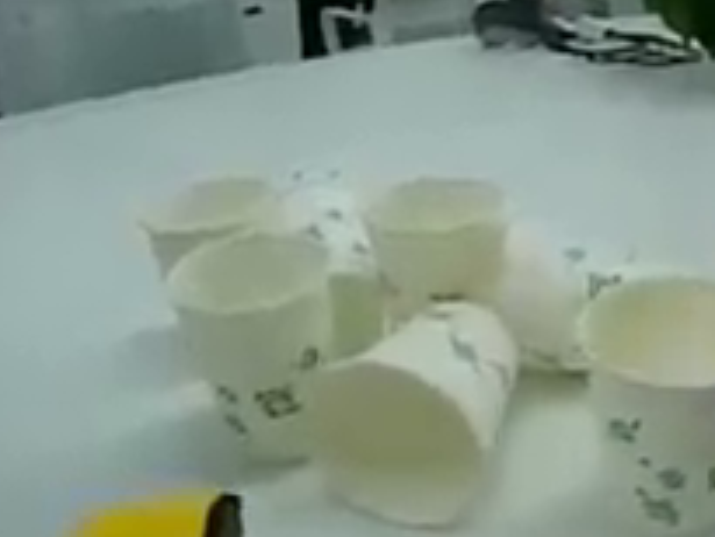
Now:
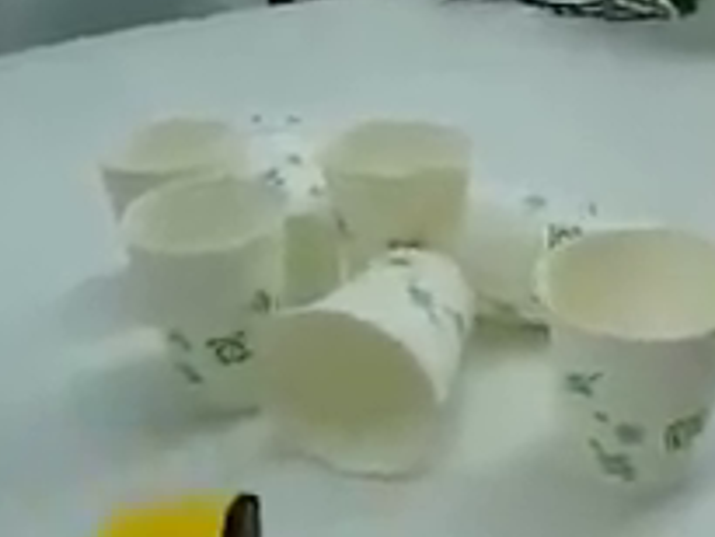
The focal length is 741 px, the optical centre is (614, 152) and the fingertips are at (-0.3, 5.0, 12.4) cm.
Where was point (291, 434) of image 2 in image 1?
[339, 484]
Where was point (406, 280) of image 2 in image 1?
[448, 333]
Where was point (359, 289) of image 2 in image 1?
[402, 341]
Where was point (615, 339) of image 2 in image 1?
[655, 386]
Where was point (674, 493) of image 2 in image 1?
out of view
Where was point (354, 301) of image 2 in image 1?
[397, 353]
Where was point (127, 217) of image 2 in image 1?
[173, 277]
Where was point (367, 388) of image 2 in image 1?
[414, 438]
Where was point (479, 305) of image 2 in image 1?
[522, 356]
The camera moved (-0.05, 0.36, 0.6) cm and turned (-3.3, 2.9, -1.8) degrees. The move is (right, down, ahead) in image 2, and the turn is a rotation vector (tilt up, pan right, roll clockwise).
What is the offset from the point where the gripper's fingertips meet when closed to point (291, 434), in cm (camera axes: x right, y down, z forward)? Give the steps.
Same point in image 1: (339, 484)
Lens distortion: too large to triangulate
Estimated depth ≈ 25.1 cm
Right of the camera ≈ -12.5 cm
Down from the camera ≈ 10.9 cm
Offset = (right, down, depth) - fingertips = (-12.5, 10.9, 25.1) - (-0.3, 5.0, 12.4) = (-12.2, 5.9, 12.7) cm
Between the fingers? no
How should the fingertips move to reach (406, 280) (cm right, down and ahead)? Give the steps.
Same point in image 1: (448, 333)
Lens distortion: small
Without the rotation = (448, 333) rotated by (3.3, -2.9, 1.8) degrees = (405, 285)
Disparity in y = 285 - 280 = 5 px, too small to triangulate
Estimated depth ≈ 27.5 cm
Right of the camera ≈ -8.0 cm
Down from the camera ≈ 5.0 cm
Offset = (right, down, depth) - fingertips = (-8.0, 5.0, 27.5) - (-0.3, 5.0, 12.4) = (-7.7, 0.0, 15.1) cm
Between the fingers? no
